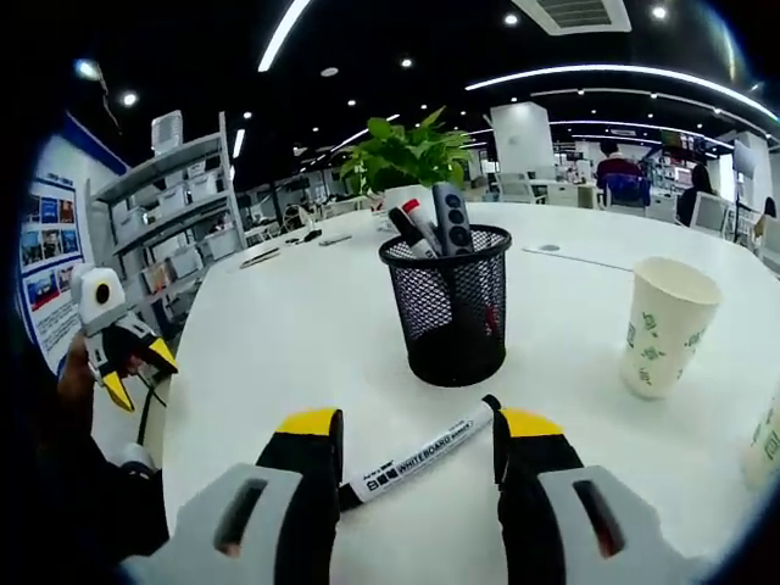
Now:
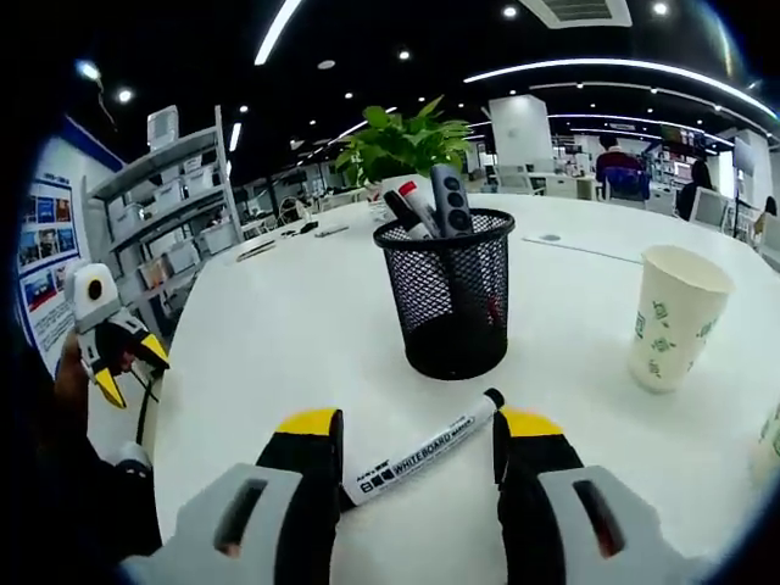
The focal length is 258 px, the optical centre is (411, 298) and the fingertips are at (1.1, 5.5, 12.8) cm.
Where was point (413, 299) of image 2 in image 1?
[416, 311]
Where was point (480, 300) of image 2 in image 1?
[479, 313]
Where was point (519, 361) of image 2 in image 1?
[517, 369]
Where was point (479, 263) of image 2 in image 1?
[478, 279]
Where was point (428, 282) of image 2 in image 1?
[430, 296]
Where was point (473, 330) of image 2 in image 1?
[472, 341]
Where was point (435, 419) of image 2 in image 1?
[435, 422]
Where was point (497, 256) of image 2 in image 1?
[495, 271]
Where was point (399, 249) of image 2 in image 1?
[403, 266]
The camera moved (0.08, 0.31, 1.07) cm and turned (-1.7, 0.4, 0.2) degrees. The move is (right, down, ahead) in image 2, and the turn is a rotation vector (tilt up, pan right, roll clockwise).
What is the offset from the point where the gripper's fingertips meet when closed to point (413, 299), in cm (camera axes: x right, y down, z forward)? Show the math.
In image 1: (416, 311)
Lens distortion: small
With the camera's turn undone = (416, 311) rotated by (1.7, -0.4, -0.2) degrees = (414, 303)
Shift in y = 303 - 299 = 4 px, too small to triangulate
Depth by eye ≈ 15.1 cm
Right of the camera = (x - centre x) × depth / focal length = (413 - 411) × 15.1 / 258 = 0.1 cm
Down from the camera = (y - centre y) × depth / focal length = (299 - 298) × 15.1 / 258 = 0.1 cm
From the fingertips = (right, down, depth) - fingertips = (0.1, 0.1, 15.1) - (1.1, 5.5, 12.8) = (-1.0, -5.4, 2.3) cm
Between the fingers? no
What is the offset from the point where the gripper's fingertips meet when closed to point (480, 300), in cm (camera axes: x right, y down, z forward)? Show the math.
In image 1: (479, 313)
Lens distortion: small
With the camera's turn undone = (479, 313) rotated by (1.7, -0.4, -0.2) degrees = (477, 305)
Shift in y = 305 - 300 = 5 px, too small to triangulate
Depth by eye ≈ 14.3 cm
Right of the camera = (x - centre x) × depth / focal length = (480 - 411) × 14.3 / 258 = 3.8 cm
Down from the camera = (y - centre y) × depth / focal length = (300 - 298) × 14.3 / 258 = 0.1 cm
From the fingertips = (right, down, depth) - fingertips = (3.8, 0.1, 14.3) - (1.1, 5.5, 12.8) = (2.7, -5.4, 1.5) cm
Between the fingers? no
